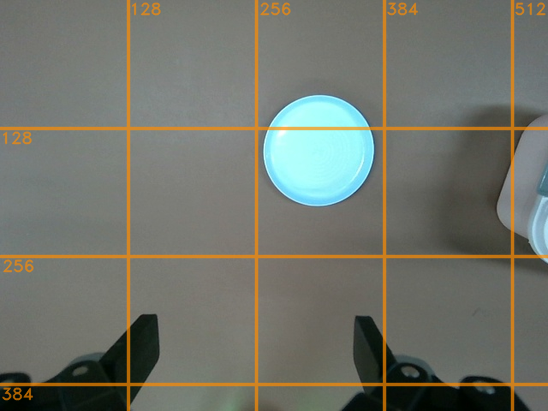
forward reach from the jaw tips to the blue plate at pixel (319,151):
0.42 m
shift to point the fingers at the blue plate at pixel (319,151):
0.08 m right and 0.12 m up
